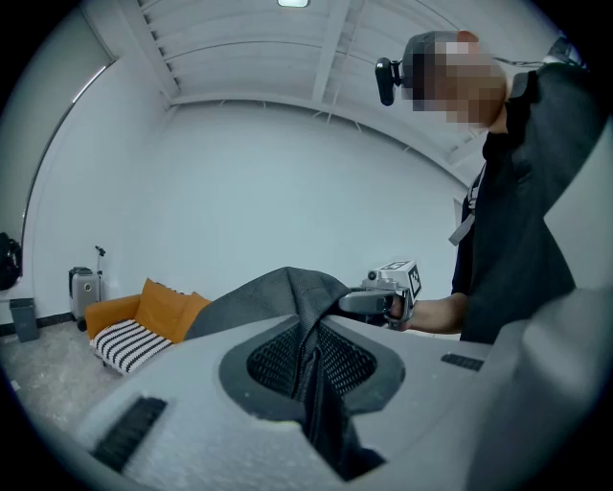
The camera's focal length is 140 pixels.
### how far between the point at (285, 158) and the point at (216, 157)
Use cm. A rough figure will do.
~67 centimetres

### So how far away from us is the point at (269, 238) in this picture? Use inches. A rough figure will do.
~43 inches

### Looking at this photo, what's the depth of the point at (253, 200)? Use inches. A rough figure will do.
~44 inches

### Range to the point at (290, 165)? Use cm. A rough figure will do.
~119 centimetres

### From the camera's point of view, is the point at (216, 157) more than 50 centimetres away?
Yep

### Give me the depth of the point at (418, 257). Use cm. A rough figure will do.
~125 centimetres

